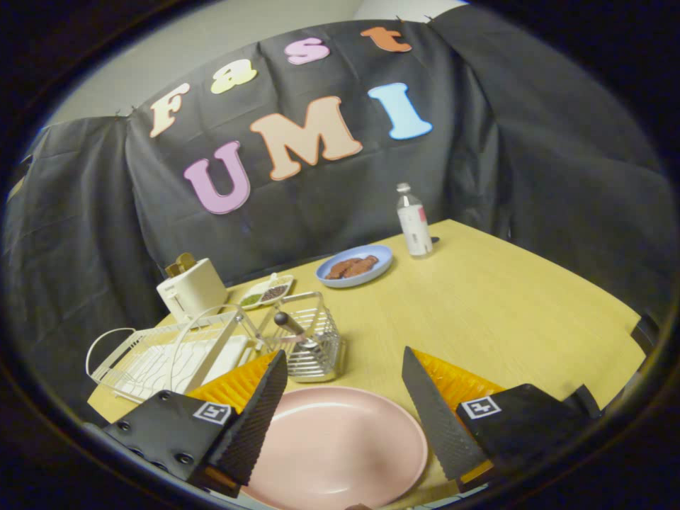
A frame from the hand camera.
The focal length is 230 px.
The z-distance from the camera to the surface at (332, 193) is 872 millimetres.
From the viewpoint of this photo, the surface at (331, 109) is 746 millimetres away.
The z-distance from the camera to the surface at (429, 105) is 701 millimetres.
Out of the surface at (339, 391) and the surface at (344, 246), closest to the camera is the surface at (339, 391).
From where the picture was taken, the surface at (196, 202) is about 874 millimetres away.
